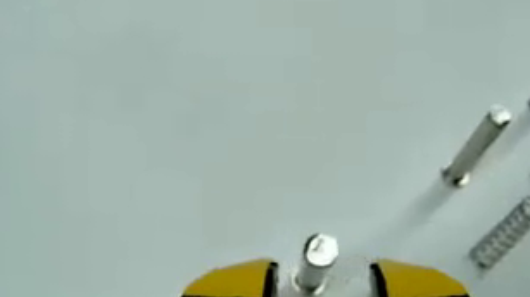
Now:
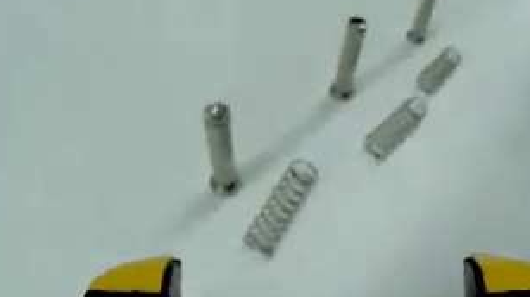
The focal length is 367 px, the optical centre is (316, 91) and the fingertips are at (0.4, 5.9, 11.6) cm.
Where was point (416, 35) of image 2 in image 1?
out of view
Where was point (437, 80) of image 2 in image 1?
out of view
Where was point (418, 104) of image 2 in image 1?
out of view
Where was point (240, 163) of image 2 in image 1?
[328, 259]
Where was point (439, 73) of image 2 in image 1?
out of view
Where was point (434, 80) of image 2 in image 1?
out of view
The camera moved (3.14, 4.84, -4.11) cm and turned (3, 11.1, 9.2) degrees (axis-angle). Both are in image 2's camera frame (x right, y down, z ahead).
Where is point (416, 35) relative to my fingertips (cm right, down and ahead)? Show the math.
In image 1: out of view, so can't triangulate
Depth by eye ≈ 30.2 cm
Right of the camera ≈ 8.6 cm
Down from the camera ≈ -4.8 cm
From the fingertips = (right, down, depth) - fingertips = (8.6, -4.8, 30.2) - (0.4, 5.9, 11.6) = (8.2, -10.7, 18.6) cm
Between the fingers? no
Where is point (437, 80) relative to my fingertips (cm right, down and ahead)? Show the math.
In image 1: out of view, so can't triangulate
Depth by eye ≈ 26.6 cm
Right of the camera ≈ 9.1 cm
Down from the camera ≈ -0.8 cm
From the fingertips = (right, down, depth) - fingertips = (9.1, -0.8, 26.6) - (0.4, 5.9, 11.6) = (8.7, -6.7, 15.0) cm
Between the fingers? no
